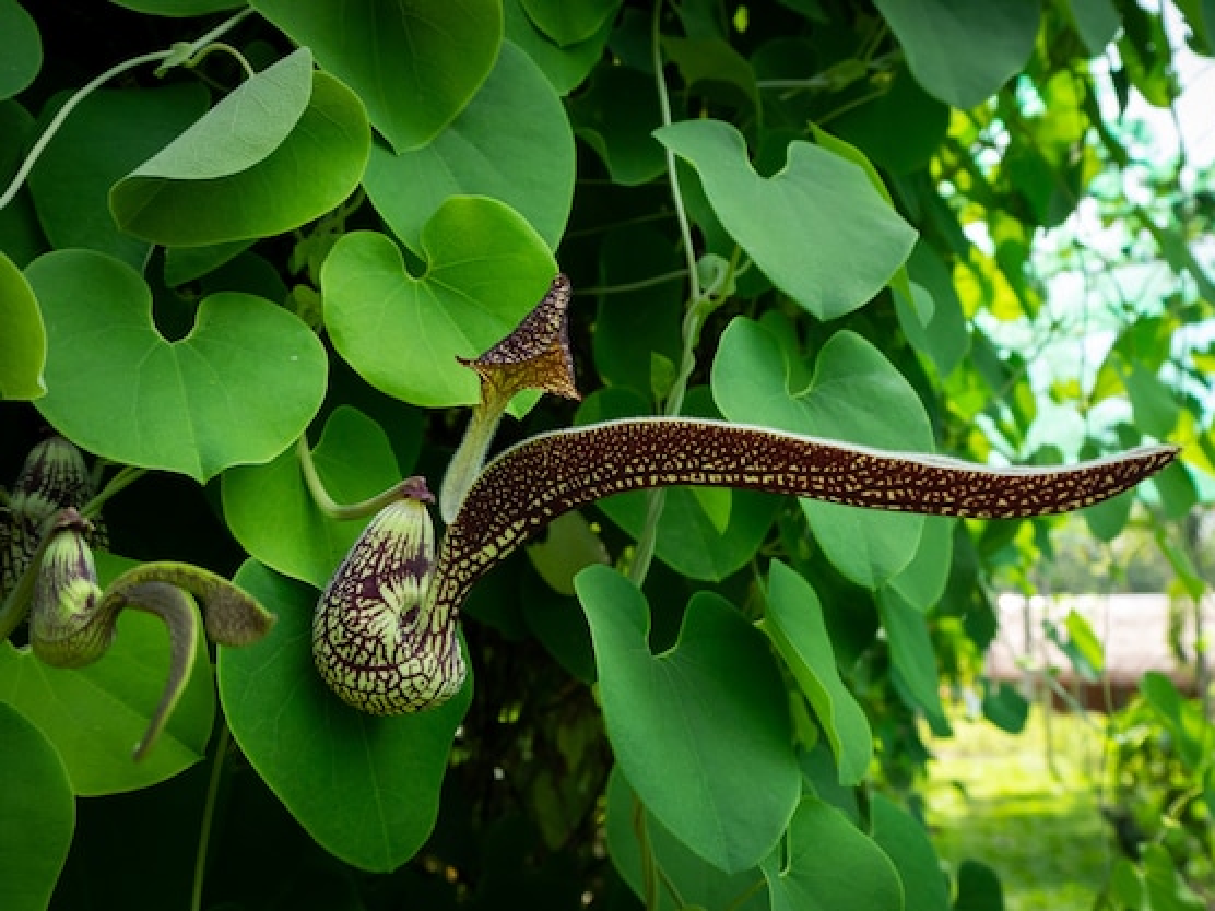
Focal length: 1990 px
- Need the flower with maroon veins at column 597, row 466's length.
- The span of the flower with maroon veins at column 597, row 466 along its longest direction is 17.7 centimetres.
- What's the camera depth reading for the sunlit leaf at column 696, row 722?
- From the viewpoint of this photo, the sunlit leaf at column 696, row 722 is 45.8 centimetres away.
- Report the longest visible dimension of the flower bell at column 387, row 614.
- Tip to tip, the flower bell at column 387, row 614 measures about 5.0 centimetres.
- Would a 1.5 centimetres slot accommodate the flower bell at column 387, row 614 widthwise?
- No.
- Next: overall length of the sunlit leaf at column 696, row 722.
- The actual length of the sunlit leaf at column 696, row 722 is close to 7.5 centimetres.
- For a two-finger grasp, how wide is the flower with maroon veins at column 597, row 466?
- Edge to edge, the flower with maroon veins at column 597, row 466 spans 4.7 centimetres.
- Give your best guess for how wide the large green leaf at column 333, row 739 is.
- The physical width of the large green leaf at column 333, row 739 comes out to 7.0 centimetres.
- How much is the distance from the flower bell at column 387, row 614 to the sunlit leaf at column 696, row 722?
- In the real scene, the flower bell at column 387, row 614 and the sunlit leaf at column 696, row 722 are separated by 8.1 centimetres, point to point.
